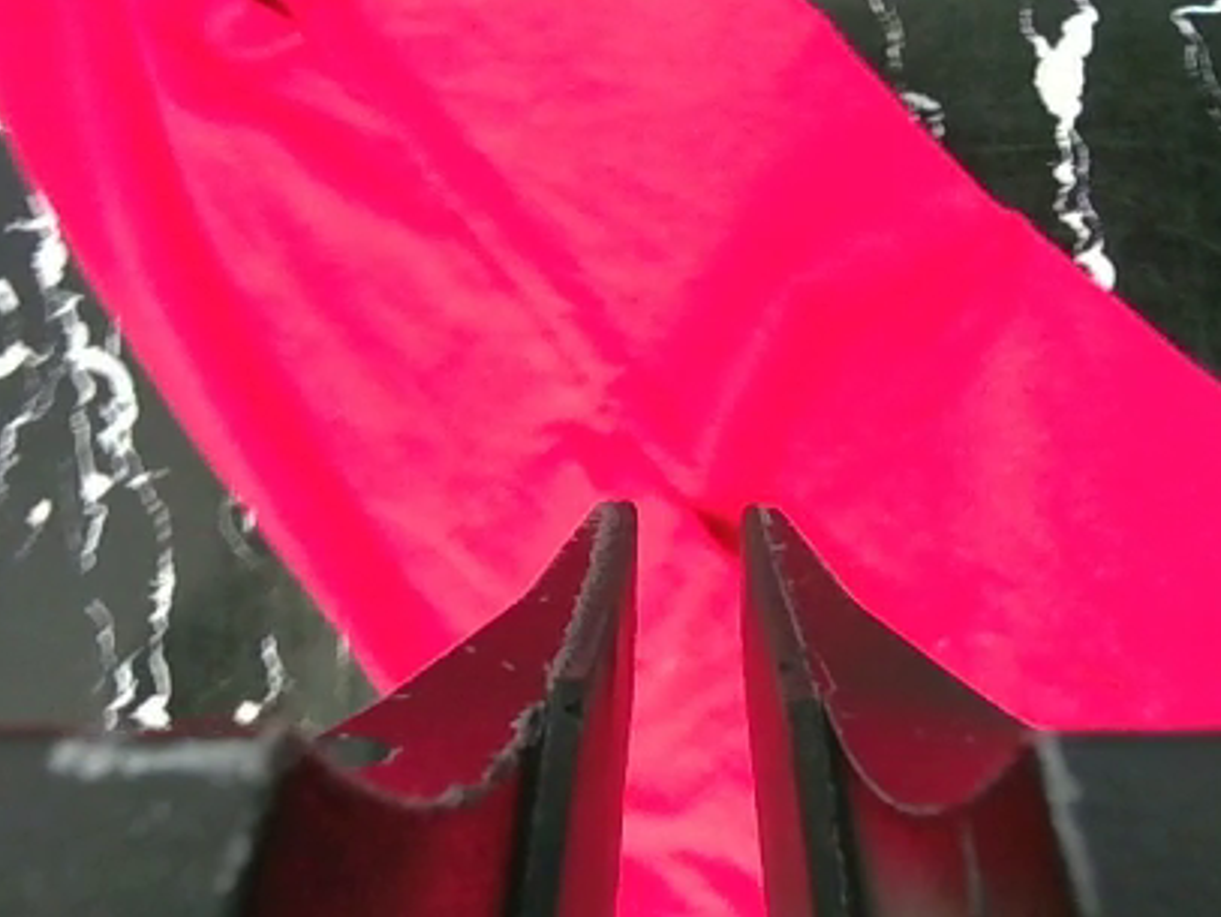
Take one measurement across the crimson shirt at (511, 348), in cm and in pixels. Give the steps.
Actual span ≈ 21.1 cm
Edge pixels: (301, 576), (819, 15)
Apparent span = √((819 − 301)² + (576 − 15)²) = 764 px
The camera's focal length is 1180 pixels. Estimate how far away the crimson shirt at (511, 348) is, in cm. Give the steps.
Distance from the camera = focal length × actual span / apparent span = 1180 × 21.1 / 764 = 32.6 cm
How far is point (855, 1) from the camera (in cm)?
31.4
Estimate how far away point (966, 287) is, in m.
0.304
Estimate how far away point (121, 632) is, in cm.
34.8
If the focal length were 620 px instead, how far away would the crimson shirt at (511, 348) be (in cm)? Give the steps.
Distance from the camera = focal length × actual span / apparent span = 620 × 21.1 / 764 = 17.1 cm
